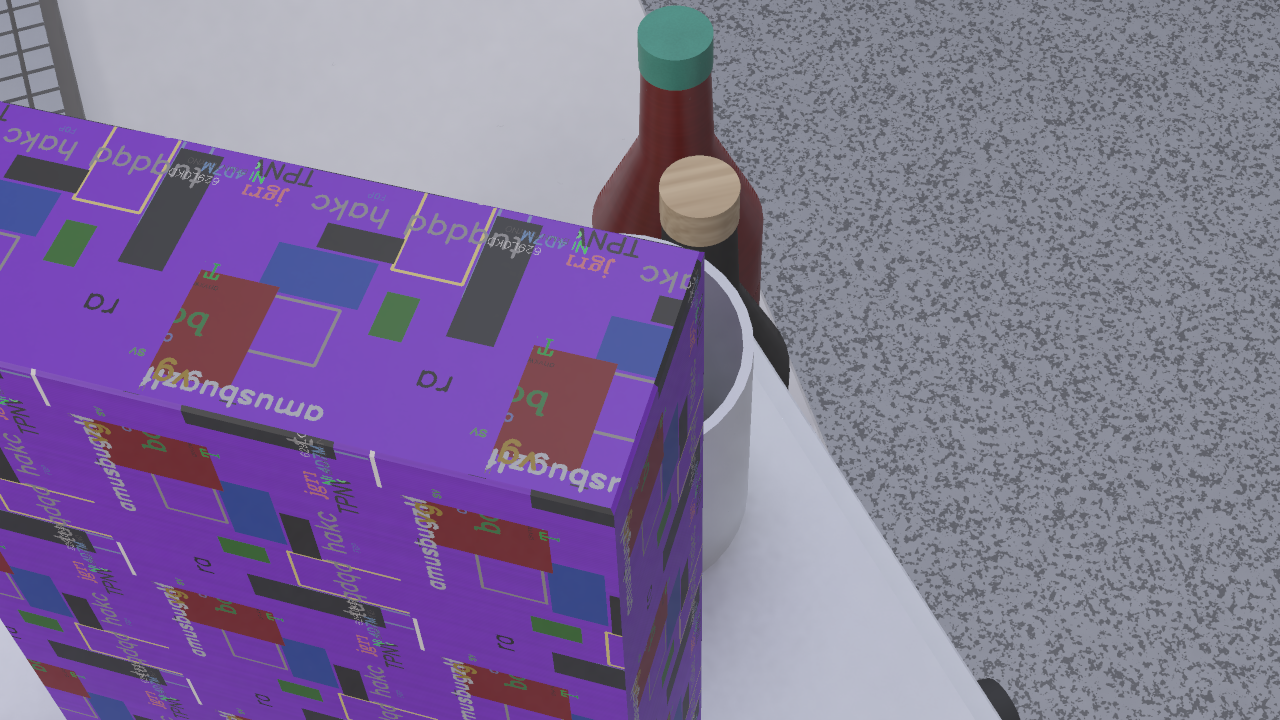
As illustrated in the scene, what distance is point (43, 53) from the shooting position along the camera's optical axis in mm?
1137

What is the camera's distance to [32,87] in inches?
44.13

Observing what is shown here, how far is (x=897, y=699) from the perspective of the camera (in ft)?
1.782

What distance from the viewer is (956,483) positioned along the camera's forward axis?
1.754 m

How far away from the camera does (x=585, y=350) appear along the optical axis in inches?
13.54

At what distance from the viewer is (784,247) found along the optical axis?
1.918m

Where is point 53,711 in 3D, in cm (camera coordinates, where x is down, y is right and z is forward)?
(10.2, -17.0, 54.7)

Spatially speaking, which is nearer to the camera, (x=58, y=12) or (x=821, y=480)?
(x=821, y=480)

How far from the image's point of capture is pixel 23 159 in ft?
1.226

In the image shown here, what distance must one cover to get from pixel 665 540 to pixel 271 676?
10.6cm

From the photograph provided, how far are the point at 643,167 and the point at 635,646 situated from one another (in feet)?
1.415

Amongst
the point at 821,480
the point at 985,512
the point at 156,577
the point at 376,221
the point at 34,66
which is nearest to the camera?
the point at 376,221

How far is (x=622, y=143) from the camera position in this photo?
3.633ft

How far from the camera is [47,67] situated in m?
1.131

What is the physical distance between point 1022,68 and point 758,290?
1276 mm

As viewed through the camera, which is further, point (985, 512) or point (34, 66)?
point (985, 512)

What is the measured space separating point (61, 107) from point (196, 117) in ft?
0.254

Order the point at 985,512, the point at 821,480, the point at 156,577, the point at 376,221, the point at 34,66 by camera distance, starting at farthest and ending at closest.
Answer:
the point at 985,512 → the point at 34,66 → the point at 821,480 → the point at 156,577 → the point at 376,221

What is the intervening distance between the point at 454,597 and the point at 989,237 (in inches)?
63.27

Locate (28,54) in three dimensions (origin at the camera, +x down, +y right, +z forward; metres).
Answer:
(-0.184, -0.369, 1.136)

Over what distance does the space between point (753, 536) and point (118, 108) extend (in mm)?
688

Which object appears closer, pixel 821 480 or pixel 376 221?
pixel 376 221

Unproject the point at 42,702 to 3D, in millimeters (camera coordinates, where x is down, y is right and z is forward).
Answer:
(100, -174, 549)
